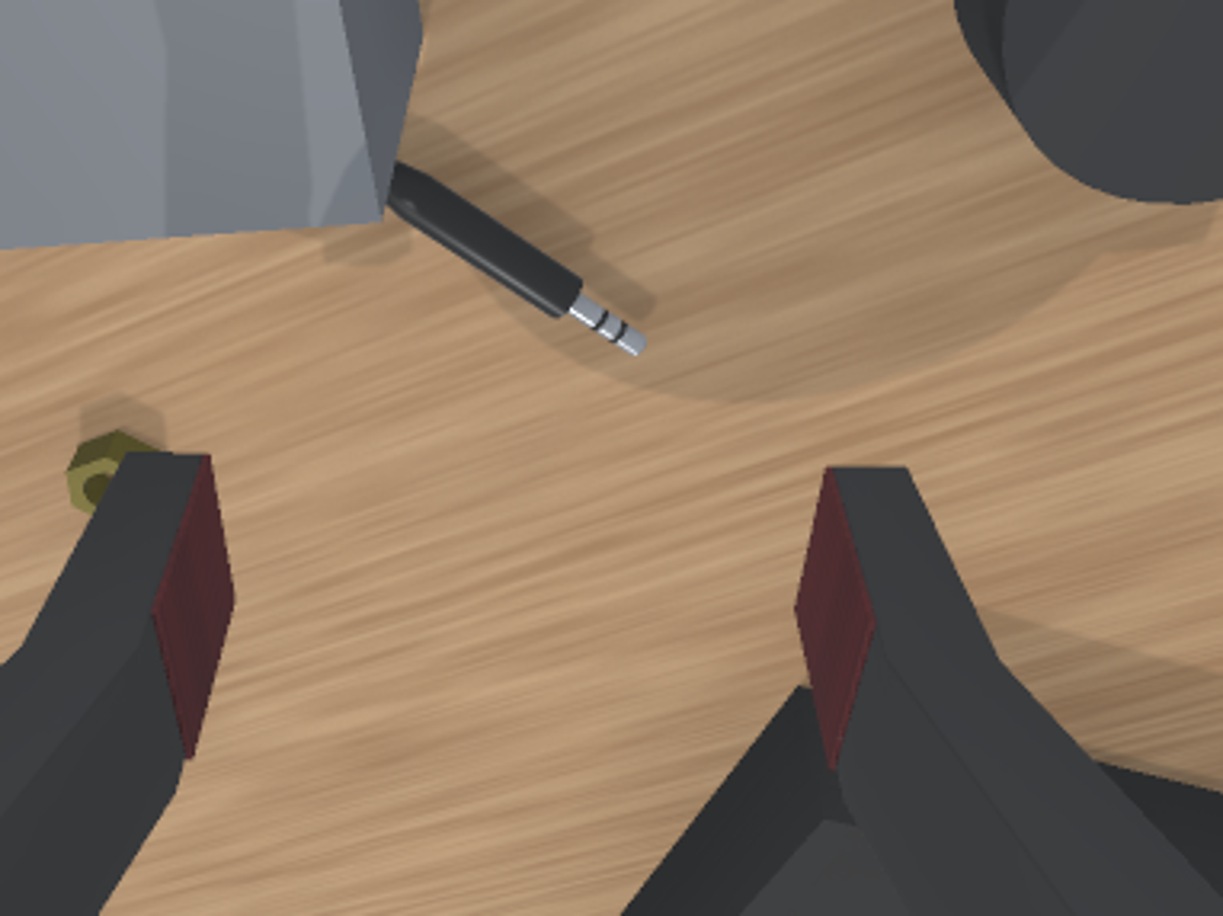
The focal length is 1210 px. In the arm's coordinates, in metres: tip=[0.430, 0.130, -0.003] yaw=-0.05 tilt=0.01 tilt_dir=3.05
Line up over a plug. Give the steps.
Plug: pixel (501, 254)
Where the gripper would land: (526, 272)
Offset right in the image ≈ -0.003 m
Offset up in the image ≈ 0.003 m
Image right, in the arm's axes = (cos(yaw), sin(yaw)) = (cos(-0.05), sin(-0.05)) = (0.999, -0.050)
Image up, in the arm's axes = (-sin(yaw), cos(yaw)) = (0.050, 0.999)
Move = offset right · image right + offset up · image up = -0.003 · (0.999, -0.050) + 0.003 · (0.050, 0.999) = (-0.003, 0.003) m
New position = tip + move = (0.430, 0.130) + (-0.003, 0.003) = (0.427, 0.133) m
Distance to move = √((-0.003)² + 0.003²) = 0.004 m
Lined up to begin with (within 0.02 m)? 0.004 < 0.02, so yes
